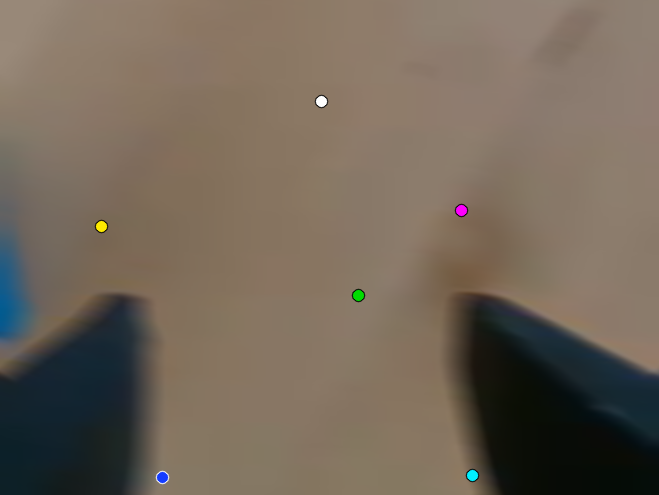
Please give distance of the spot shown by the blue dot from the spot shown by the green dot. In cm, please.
8.9

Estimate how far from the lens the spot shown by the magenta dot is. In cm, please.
29.9

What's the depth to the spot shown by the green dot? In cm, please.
29.4

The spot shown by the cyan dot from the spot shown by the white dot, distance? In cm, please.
14.2

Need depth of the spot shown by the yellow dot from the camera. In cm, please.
26.7

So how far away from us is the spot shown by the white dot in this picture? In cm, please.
28.1

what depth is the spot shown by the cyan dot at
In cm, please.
31.6

